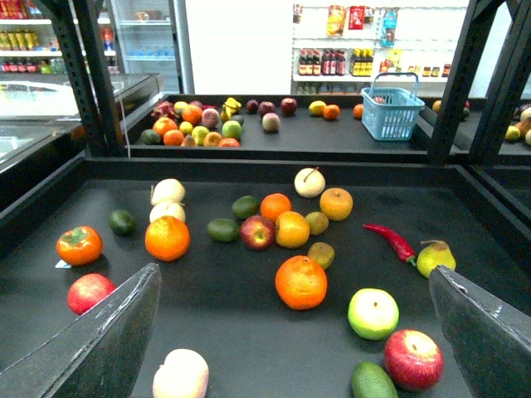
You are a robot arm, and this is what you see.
**Question:** How much is the width of the green apple @ (x=372, y=313)? Round it.
**Answer:** 3 in

**Question:** I want to know how far the red chilli @ (x=402, y=247) is from the camera. Round it.
**Answer:** 29 in

**Question:** Can you tell how far the red apple @ (x=412, y=358) is from the camera? Round it.
**Answer:** 19 in

**Question:** From where this photo was taken, how far away is the green apple @ (x=372, y=313)? Round it.
**Answer:** 21 in

